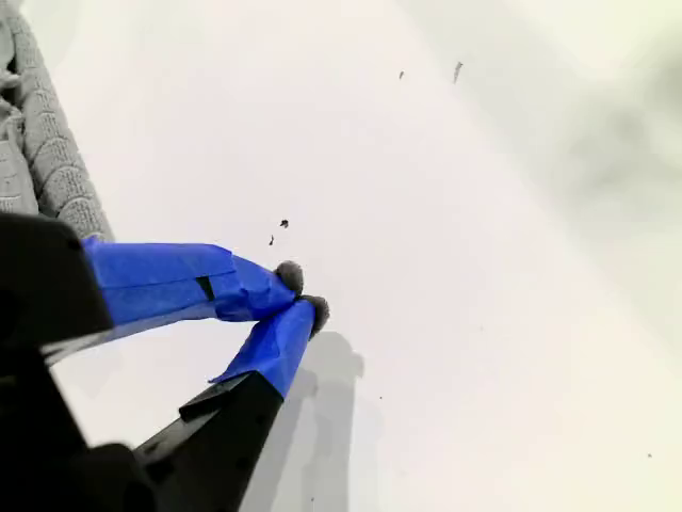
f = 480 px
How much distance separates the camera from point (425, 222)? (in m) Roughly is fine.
About 0.17m
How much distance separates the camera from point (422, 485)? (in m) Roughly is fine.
About 0.14m
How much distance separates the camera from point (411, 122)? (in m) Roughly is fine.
About 0.18m
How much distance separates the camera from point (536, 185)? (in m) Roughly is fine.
About 0.16m
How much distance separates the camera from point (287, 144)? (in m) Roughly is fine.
About 0.20m
